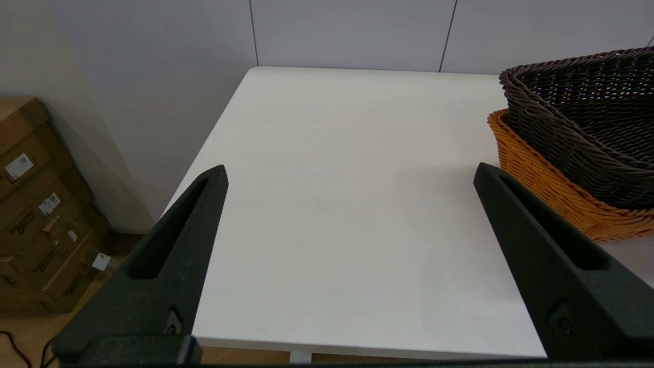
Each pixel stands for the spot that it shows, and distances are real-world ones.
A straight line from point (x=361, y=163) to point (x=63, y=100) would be 81.3 cm long.
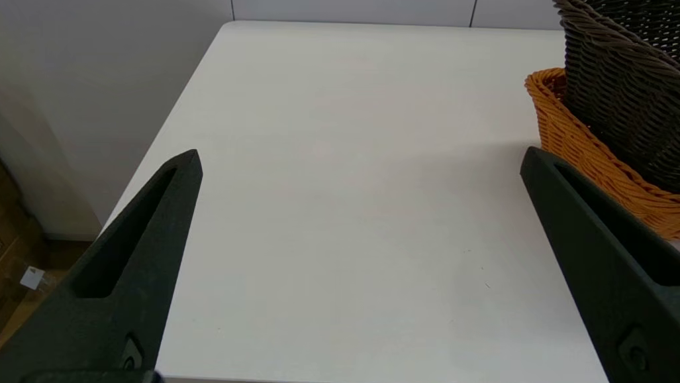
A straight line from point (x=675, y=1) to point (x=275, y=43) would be 49.9 cm long.
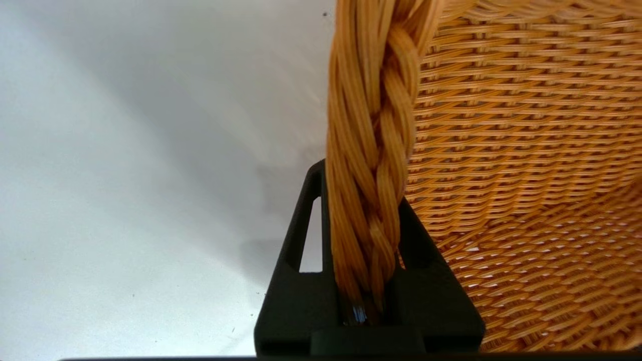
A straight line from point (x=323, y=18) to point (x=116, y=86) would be 8.8 cm long.
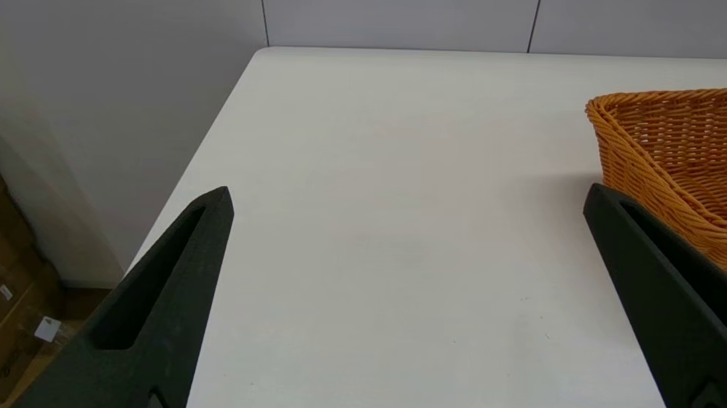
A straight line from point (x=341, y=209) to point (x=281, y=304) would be 11.8 cm long.
